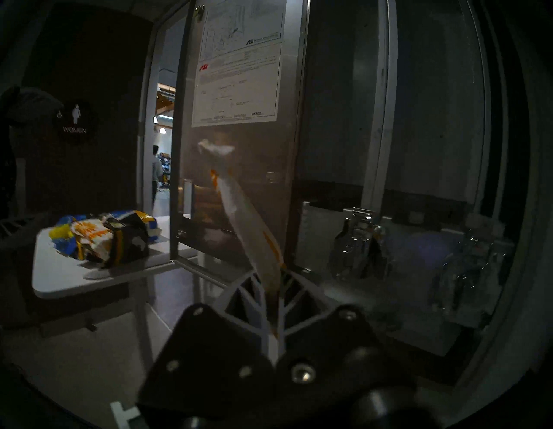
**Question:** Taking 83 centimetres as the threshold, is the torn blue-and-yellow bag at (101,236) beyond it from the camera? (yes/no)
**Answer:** No

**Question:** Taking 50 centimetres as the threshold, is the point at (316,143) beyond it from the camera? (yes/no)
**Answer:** No

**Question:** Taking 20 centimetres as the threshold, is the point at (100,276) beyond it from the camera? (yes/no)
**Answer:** Yes

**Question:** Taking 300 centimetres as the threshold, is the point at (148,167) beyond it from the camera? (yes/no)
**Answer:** No

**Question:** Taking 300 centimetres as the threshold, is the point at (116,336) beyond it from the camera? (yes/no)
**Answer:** No

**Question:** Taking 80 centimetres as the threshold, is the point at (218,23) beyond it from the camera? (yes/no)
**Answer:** No

